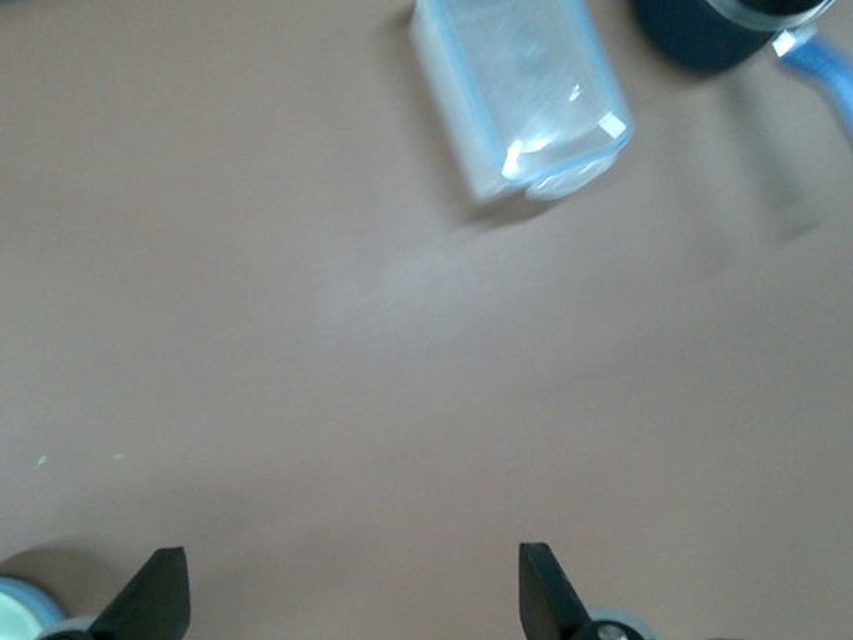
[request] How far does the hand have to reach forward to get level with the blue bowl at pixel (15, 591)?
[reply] approx. 225 mm
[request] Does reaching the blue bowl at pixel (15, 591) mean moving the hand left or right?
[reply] left
